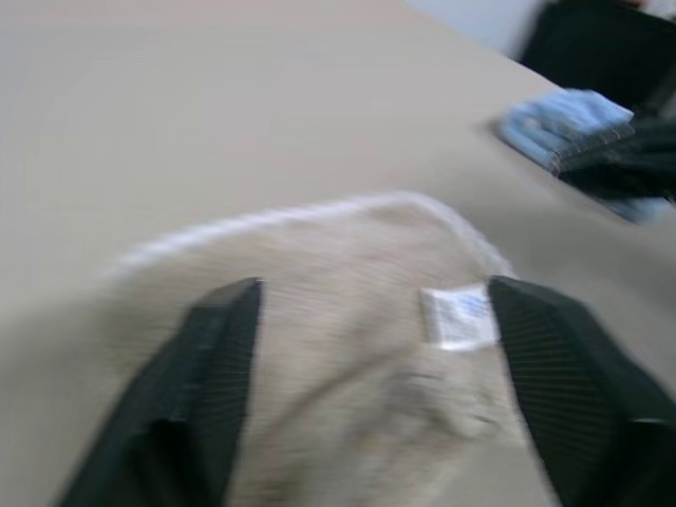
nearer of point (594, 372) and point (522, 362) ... point (594, 372)
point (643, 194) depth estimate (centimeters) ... 16.4
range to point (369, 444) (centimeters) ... 14.7
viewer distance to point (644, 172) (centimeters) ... 15.8
